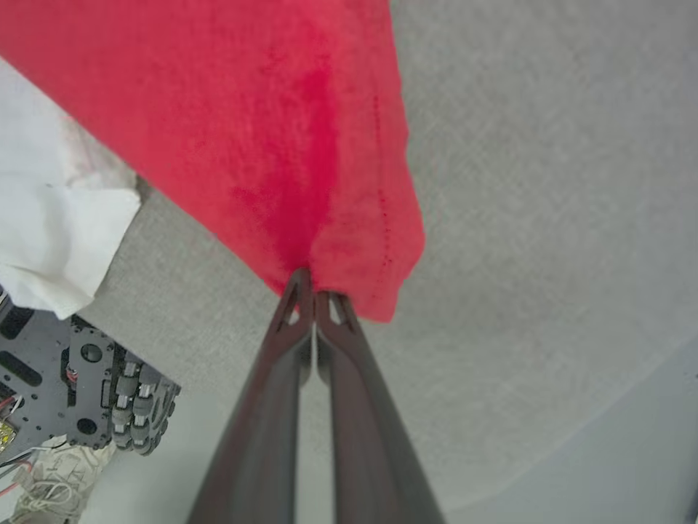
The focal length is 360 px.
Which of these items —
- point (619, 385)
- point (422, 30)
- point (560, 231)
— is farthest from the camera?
point (619, 385)

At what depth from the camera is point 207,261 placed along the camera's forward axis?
16.4 cm

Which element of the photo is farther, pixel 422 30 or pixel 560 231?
pixel 560 231

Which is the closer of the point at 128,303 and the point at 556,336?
the point at 128,303

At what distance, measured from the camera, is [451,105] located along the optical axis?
15.9 centimetres

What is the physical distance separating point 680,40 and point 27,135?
30.0 centimetres

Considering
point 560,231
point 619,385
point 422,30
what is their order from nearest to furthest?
point 422,30 → point 560,231 → point 619,385

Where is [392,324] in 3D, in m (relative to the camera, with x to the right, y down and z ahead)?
(0.022, 0.033, 0.189)

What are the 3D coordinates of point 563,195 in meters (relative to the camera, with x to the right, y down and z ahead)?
(0.104, -0.033, 0.183)

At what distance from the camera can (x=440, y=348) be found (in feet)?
0.653

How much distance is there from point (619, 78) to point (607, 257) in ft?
0.290

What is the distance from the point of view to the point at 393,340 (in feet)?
0.632

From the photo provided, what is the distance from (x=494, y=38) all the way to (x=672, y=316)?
0.639 ft

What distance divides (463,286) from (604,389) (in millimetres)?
126

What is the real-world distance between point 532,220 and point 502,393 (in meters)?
0.102

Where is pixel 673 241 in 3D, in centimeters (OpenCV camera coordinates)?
(17.7, -1.1, 20.8)

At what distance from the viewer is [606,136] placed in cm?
17.8

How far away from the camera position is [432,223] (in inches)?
6.88

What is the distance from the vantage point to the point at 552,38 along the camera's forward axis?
15.9cm

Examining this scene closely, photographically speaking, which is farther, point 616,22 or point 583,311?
point 583,311

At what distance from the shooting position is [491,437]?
22.8cm

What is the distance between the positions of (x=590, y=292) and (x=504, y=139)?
101 mm

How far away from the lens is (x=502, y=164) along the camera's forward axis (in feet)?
0.564
